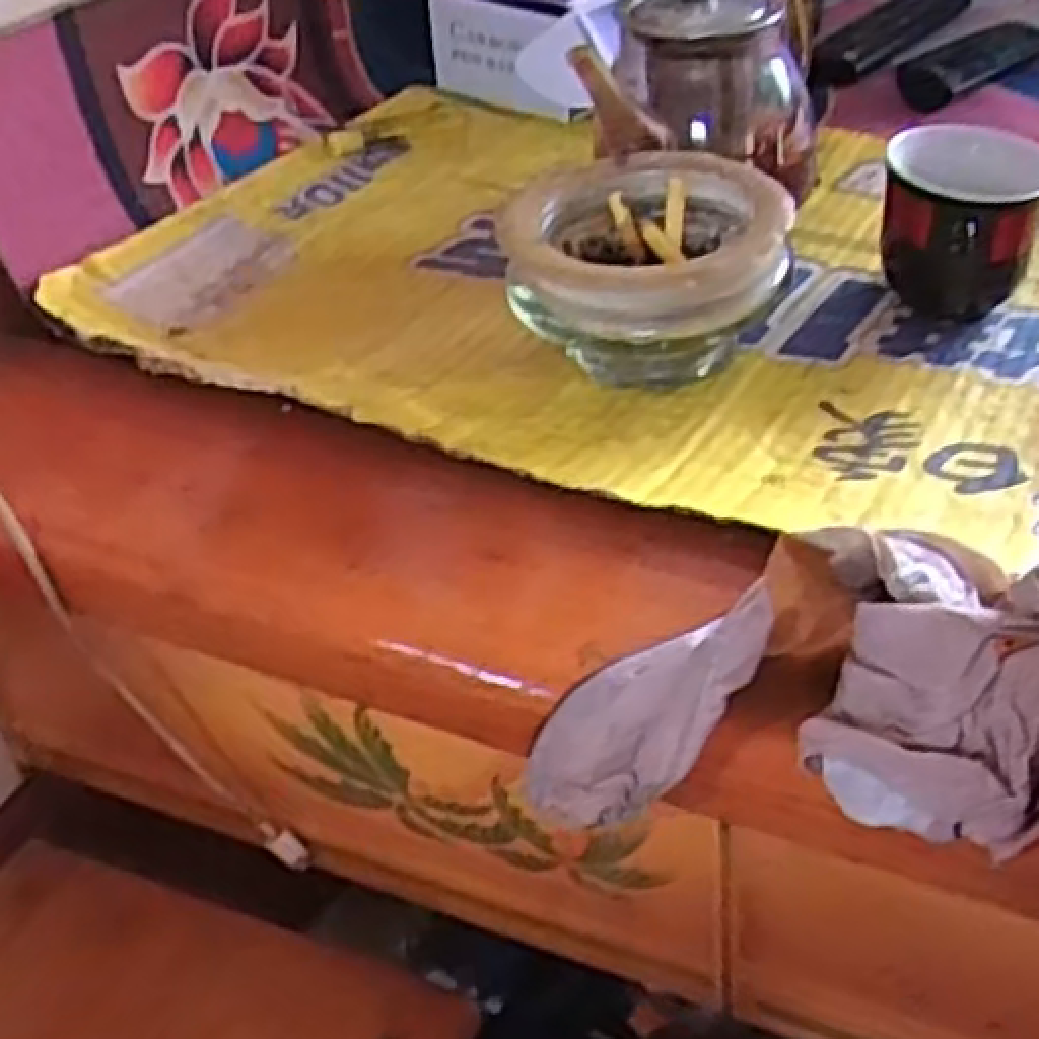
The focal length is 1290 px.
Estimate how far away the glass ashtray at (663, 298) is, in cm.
49.9
